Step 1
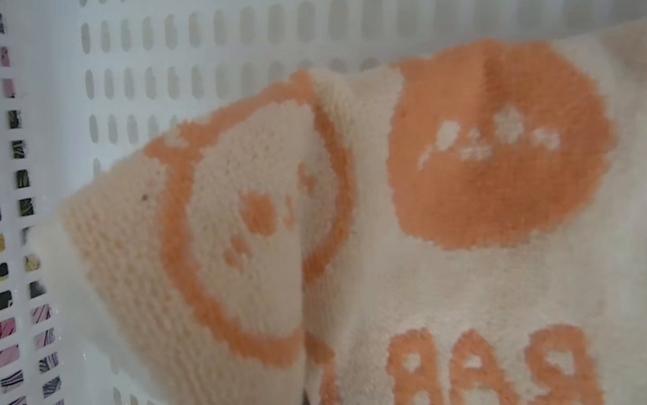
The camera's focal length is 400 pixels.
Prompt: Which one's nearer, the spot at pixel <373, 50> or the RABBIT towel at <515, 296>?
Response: the RABBIT towel at <515, 296>

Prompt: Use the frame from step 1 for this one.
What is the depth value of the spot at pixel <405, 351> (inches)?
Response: around 4.0 inches

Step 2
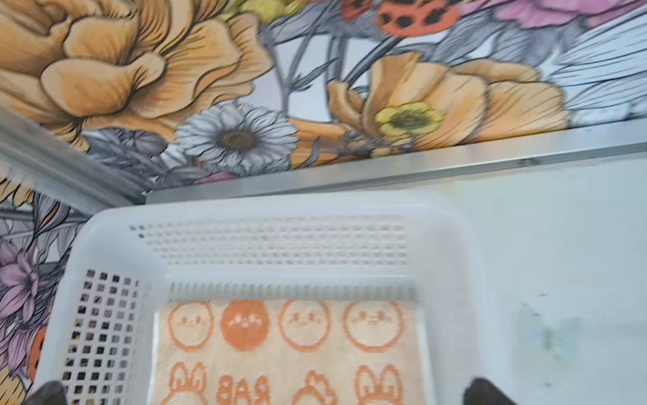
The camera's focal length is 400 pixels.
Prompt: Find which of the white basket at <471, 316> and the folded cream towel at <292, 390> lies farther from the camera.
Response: the folded cream towel

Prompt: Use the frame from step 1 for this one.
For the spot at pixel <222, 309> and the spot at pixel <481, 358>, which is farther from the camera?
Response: the spot at pixel <481, 358>

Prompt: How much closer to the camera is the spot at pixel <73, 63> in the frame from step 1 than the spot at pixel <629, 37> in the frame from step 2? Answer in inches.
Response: 6.3 inches

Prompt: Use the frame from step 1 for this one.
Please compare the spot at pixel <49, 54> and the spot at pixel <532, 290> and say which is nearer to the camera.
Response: the spot at pixel <532, 290>

